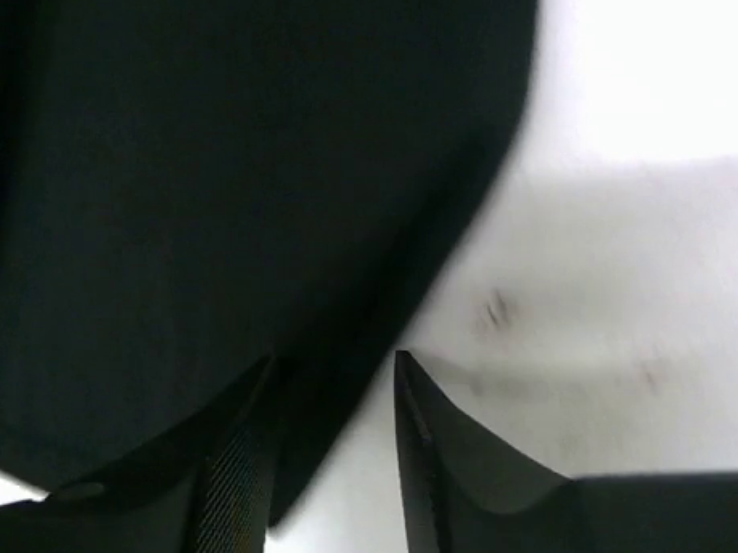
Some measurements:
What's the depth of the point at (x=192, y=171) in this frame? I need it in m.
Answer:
Somewhere near 0.168 m.
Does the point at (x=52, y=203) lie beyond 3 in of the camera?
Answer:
yes
